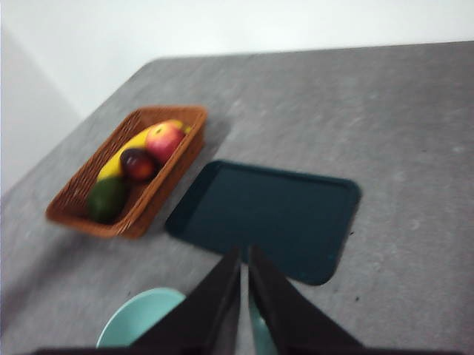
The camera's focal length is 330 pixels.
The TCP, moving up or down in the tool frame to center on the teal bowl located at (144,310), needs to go 8.6 inches down.
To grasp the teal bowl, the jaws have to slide left.
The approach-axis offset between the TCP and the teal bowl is 8.1 inches.
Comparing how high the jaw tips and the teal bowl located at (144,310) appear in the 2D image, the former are higher.
